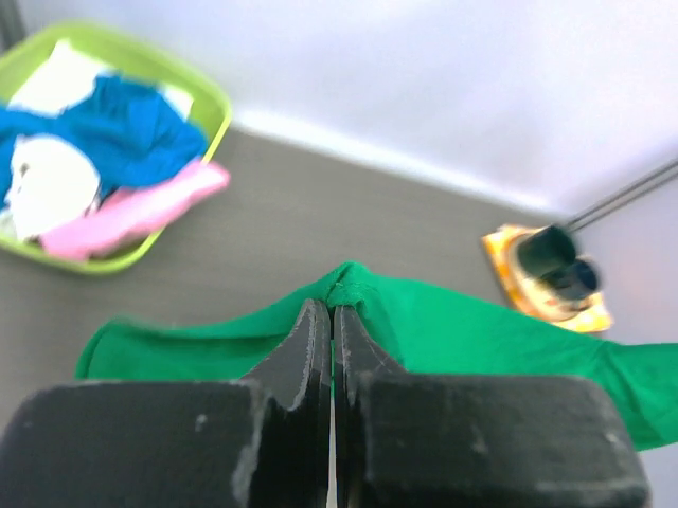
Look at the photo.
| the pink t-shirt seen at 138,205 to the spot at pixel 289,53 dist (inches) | 13.4 |
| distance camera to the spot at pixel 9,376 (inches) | 18.1 |
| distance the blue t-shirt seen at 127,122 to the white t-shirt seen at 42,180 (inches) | 5.9 |
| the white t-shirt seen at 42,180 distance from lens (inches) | 18.5 |
